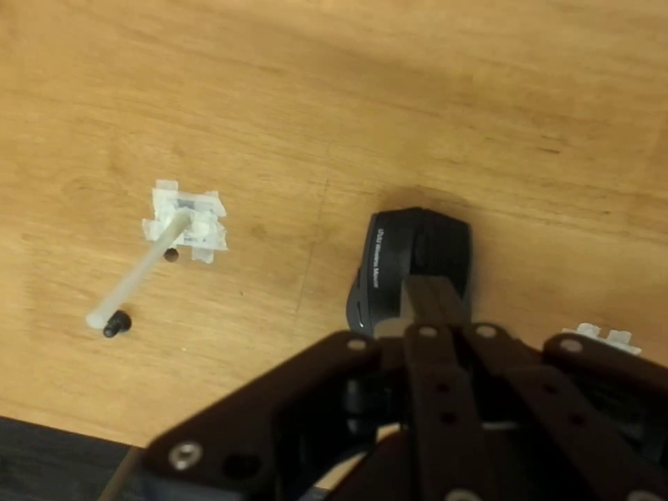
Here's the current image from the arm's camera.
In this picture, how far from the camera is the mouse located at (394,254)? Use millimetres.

Looks like 247 mm.

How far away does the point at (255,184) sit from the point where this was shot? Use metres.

The depth is 0.283 m.

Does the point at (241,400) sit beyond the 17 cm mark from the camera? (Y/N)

N

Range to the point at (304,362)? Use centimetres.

Somewhere near 11.3 cm.

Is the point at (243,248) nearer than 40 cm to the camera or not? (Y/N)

Y

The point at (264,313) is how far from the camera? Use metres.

Somewhere near 0.311 m.

